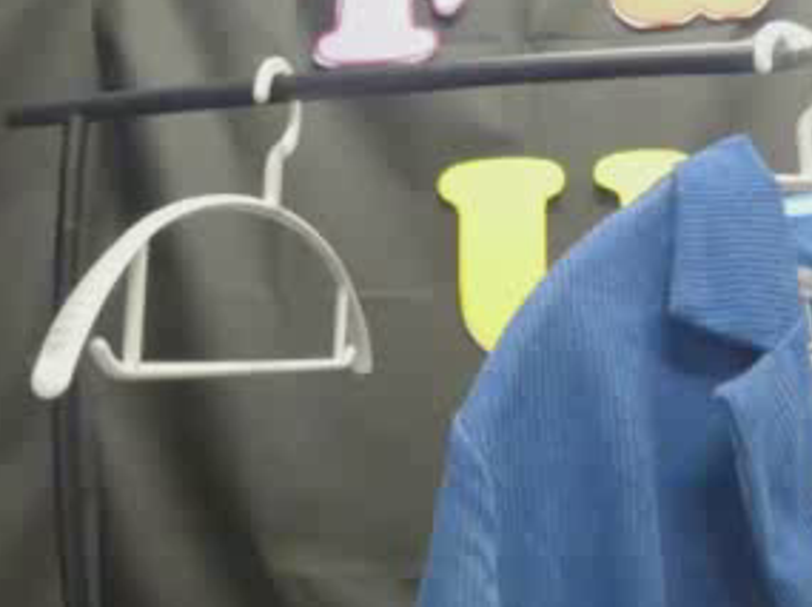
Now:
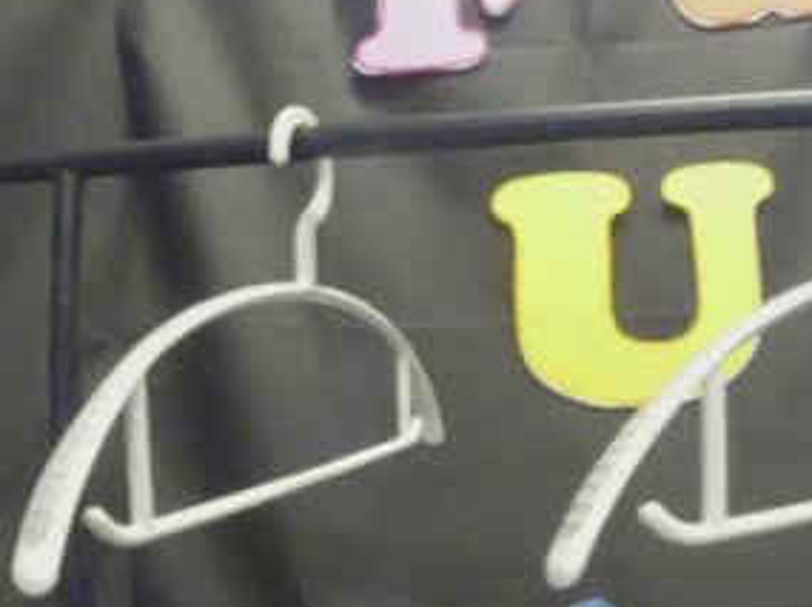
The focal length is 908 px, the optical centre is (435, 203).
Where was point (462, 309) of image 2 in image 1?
[409, 280]
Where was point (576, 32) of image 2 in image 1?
[519, 31]
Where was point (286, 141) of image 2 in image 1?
[267, 84]
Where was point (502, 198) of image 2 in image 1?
[448, 179]
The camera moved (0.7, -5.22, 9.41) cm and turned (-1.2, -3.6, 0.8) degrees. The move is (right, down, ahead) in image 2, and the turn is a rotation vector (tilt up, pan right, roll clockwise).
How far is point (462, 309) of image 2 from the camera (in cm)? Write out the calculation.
Same point in image 1: (409, 280)
Lens distortion: too large to triangulate
Depth ≈ 107.6 cm
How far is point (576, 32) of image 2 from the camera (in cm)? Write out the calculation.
Same point in image 1: (519, 31)
Lens distortion: too large to triangulate
Depth ≈ 118.5 cm
